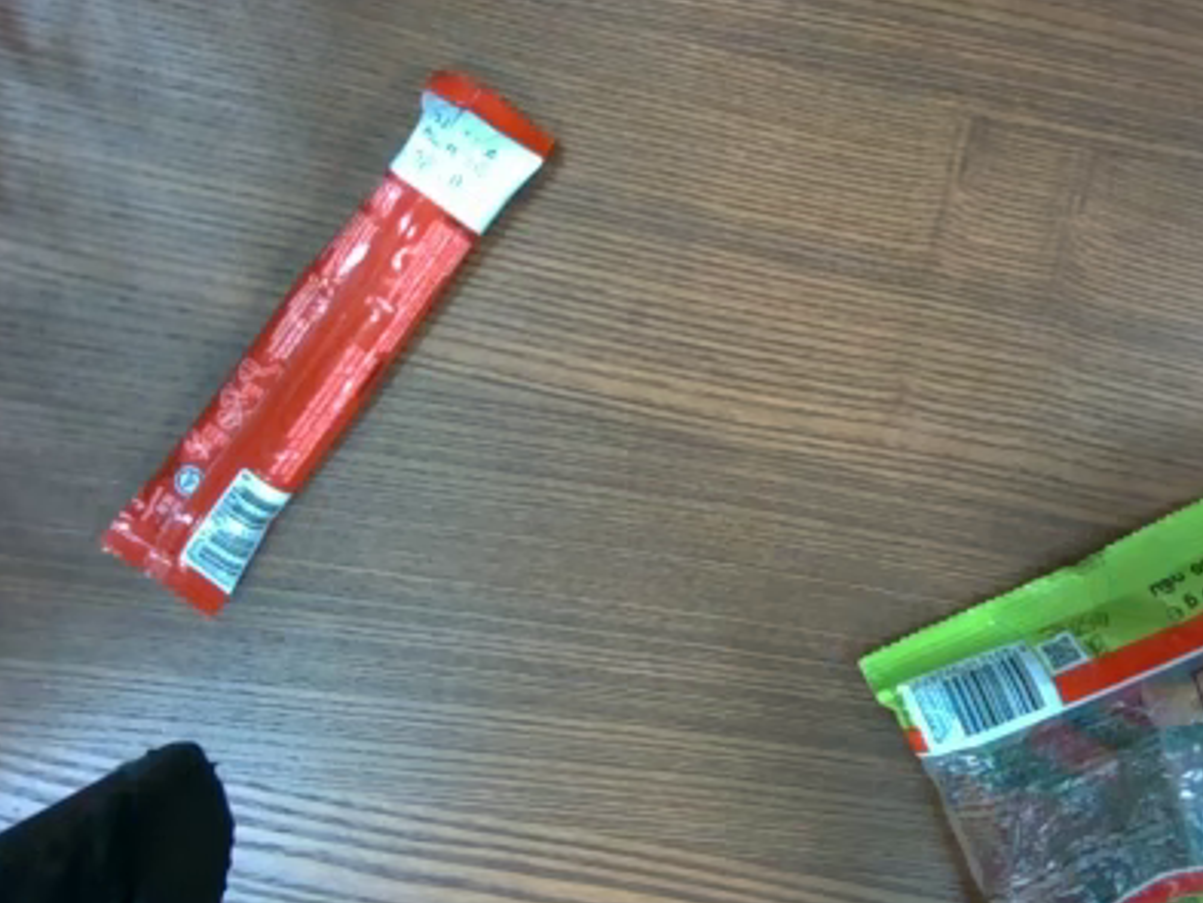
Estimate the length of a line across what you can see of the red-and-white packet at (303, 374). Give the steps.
Actual size ≈ 15.2 cm
Edges: (157, 578), (502, 99)
Size in the image = √((502 − 157)² + (578 − 99)²) = 590 px
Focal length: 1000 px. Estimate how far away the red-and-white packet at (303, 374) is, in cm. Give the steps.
Distance = focal length × actual size / size in the image = 1000 × 15.2 / 590 = 25.8 cm
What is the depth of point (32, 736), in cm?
26.1
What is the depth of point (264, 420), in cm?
24.9
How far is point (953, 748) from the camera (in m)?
0.27
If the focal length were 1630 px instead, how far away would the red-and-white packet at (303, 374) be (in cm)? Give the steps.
Distance = focal length × actual size / size in the image = 1630 × 15.2 / 590 = 42.0 cm
